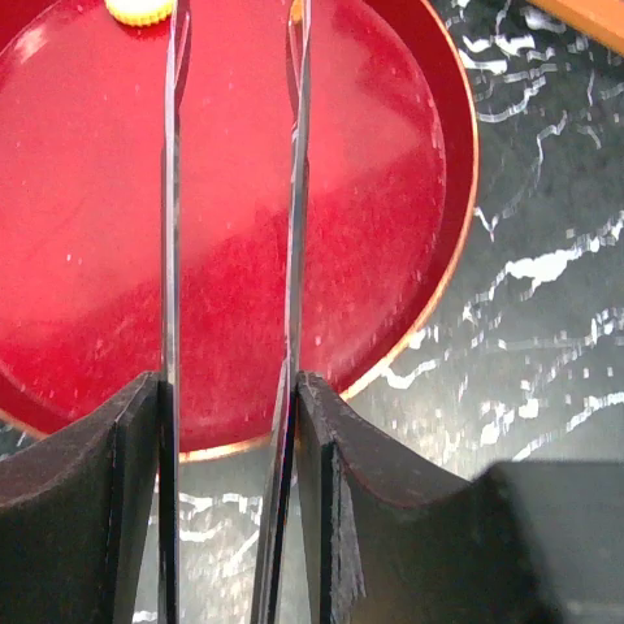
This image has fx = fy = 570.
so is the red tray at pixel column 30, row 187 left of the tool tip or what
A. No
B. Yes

B.

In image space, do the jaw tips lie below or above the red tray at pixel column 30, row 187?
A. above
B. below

B.

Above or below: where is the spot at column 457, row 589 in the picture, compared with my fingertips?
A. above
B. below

B.

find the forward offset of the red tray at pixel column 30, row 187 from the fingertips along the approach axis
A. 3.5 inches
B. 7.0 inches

B.

